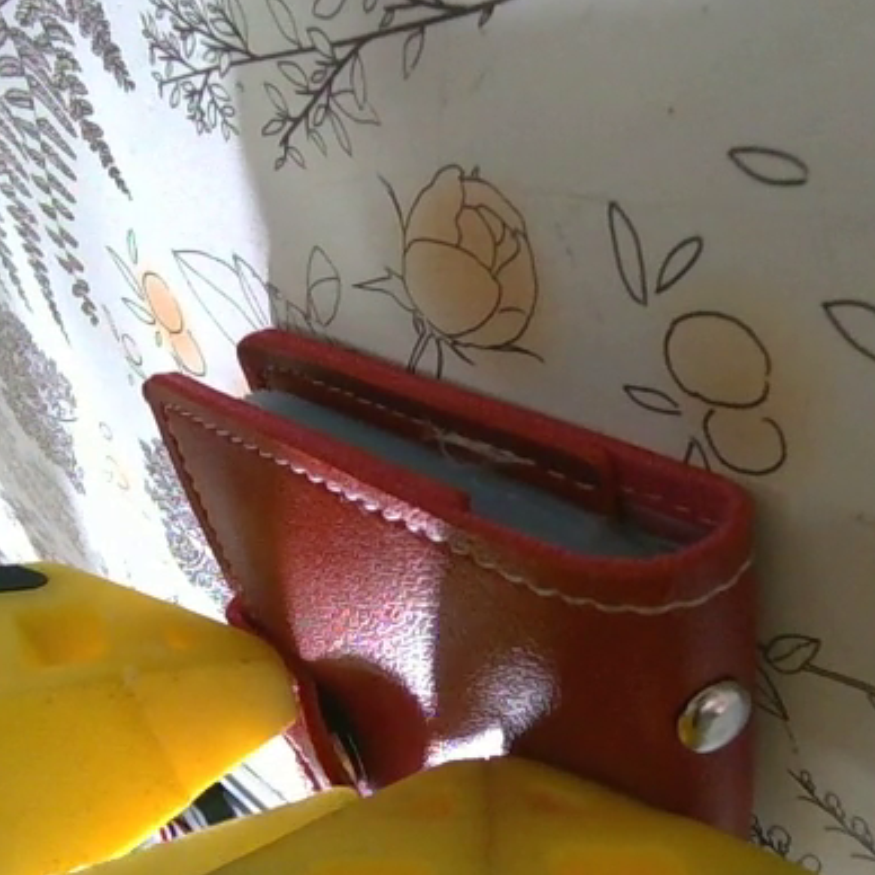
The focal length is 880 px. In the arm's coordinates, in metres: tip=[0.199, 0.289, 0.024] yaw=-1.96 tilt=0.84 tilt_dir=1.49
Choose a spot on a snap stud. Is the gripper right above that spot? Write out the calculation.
Snap stud: pixel (713, 713)
Spot straight below the gripper: (588, 715)
Error right in the image ~ 0.018 m
Error up in the image ~ 0.027 m
Image right, in the arm's axes = (cos(yaw), sin(yaw)) = (cos(-1.96), sin(-1.96)) = (-0.379, -0.925)
Image up, in the arm's axes = (-sin(yaw), cos(yaw)) = (0.925, -0.379)
Move = error right * image right + error up * image up = 0.018 * (-0.379, -0.925) + 0.027 * (0.925, -0.379) = (0.018, -0.027) m
Goal = tip + move = (0.199, 0.289) + (0.018, -0.027) = (0.217, 0.262) m
Length of the move = sqrt(0.018**2 + (-0.027)**2) = 0.032 m
Lined up (within 0.02 m)? 0.032 >= 0.02, so no
